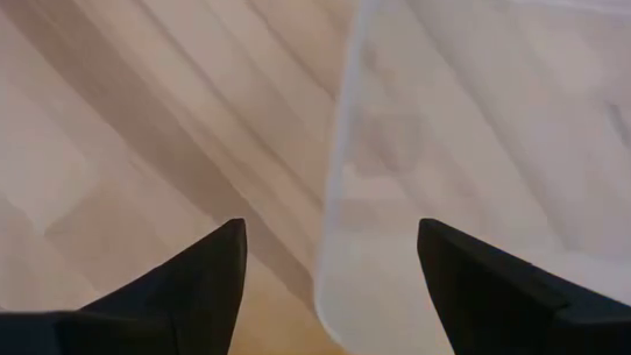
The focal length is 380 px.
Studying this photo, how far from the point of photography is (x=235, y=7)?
0.165m

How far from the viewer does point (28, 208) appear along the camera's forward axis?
0.181 metres

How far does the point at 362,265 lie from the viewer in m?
0.197

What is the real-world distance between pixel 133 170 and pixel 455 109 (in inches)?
6.22

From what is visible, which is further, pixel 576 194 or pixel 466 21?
pixel 576 194

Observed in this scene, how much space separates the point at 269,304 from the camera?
0.200 metres

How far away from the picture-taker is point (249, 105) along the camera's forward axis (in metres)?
0.175

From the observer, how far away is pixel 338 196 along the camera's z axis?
0.187m

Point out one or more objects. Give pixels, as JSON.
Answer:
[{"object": "clear basket", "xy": [491, 130]}]

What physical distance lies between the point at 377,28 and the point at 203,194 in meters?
0.114

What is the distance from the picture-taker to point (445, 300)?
0.092 m

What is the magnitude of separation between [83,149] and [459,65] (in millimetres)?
183

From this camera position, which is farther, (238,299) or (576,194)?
(576,194)

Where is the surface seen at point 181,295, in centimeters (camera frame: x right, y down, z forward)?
(-2.2, 2.0, 6.2)

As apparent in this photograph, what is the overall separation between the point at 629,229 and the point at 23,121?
0.307 m

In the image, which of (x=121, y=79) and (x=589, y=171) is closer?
(x=121, y=79)

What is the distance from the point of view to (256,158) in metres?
0.181

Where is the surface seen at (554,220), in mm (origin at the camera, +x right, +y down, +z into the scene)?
(122, 22, 197)
